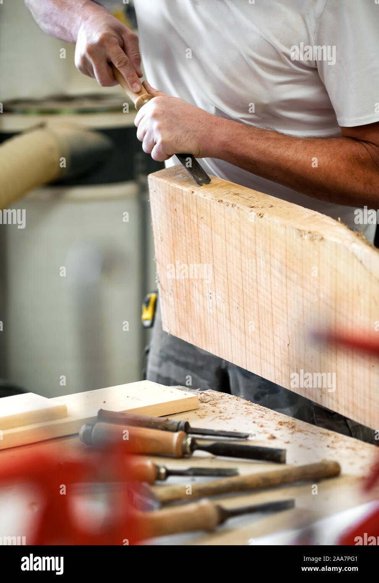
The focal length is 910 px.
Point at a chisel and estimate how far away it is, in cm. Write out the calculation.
Location: (172, 443)
Endpoints: (81, 431), (284, 456)
Size in the image = sqrt((284 - 81)^2 + (456 - 431)^2) = 205 px
Actual size: about 27.6 cm
Depth = focal length * actual size / size in the image = 910 * 27.6 / 205 = 122.5 cm
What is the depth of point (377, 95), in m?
1.522
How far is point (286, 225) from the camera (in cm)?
127.7
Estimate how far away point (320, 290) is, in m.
1.257
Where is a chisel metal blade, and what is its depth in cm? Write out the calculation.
Location: (256, 508)
Endpoints: (220, 514), (294, 502)
Size in the image = sqrt((294 - 220)^2 + (514 - 502)^2) = 75 px
Actual size: about 9.1 cm
Depth = focal length * actual size / size in the image = 910 * 9.1 / 75 = 110.4 cm
